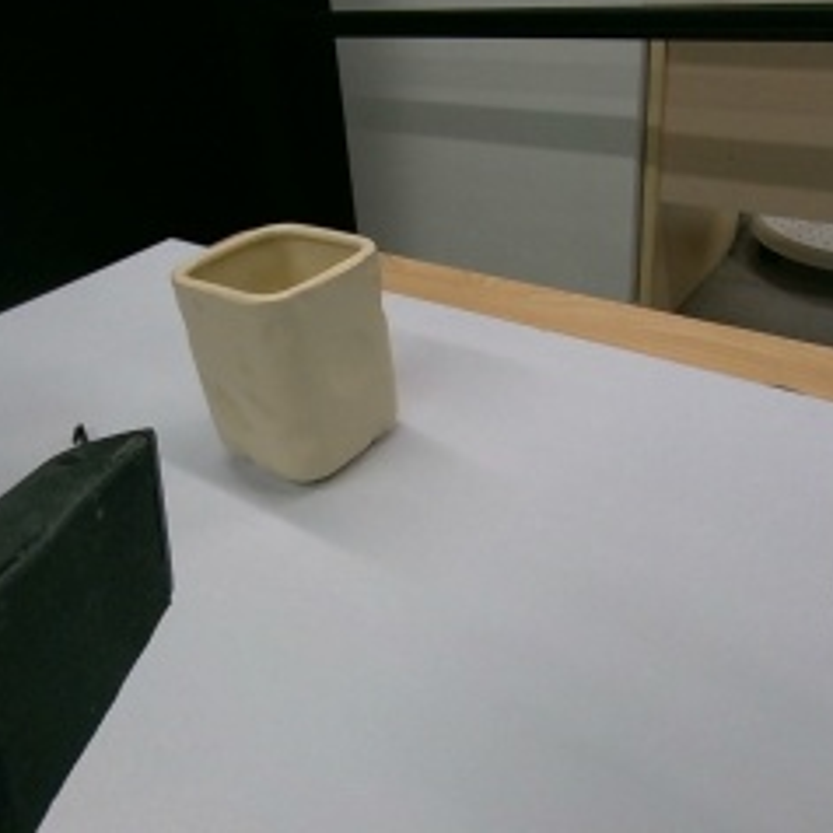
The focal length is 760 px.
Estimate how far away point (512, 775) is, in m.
0.251
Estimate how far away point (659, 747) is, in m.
0.254
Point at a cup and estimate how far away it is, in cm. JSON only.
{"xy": [271, 323], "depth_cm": 33.0}
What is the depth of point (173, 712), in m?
0.284
